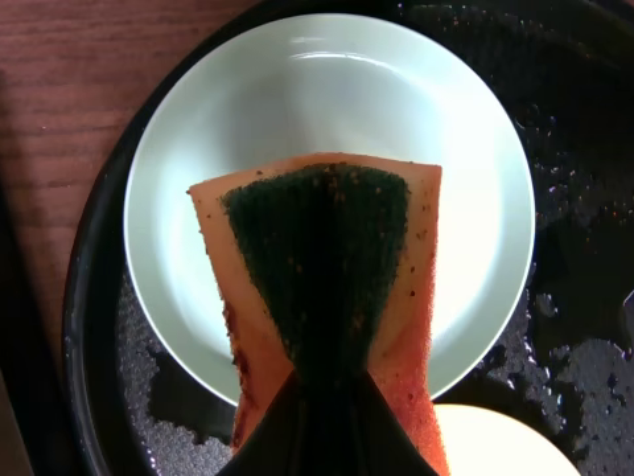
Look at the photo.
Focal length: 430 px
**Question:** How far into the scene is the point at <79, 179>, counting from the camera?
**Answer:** Looks like 20.4 cm.

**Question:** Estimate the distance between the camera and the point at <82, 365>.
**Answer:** Approximately 19.1 cm.

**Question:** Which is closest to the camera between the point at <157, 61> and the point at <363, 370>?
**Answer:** Going with the point at <363, 370>.

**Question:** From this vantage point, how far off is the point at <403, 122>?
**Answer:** Somewhere near 20.4 cm.

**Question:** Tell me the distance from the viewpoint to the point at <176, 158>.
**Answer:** That's 19.0 cm.

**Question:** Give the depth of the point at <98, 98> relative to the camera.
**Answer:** I'd say 20.1 cm.

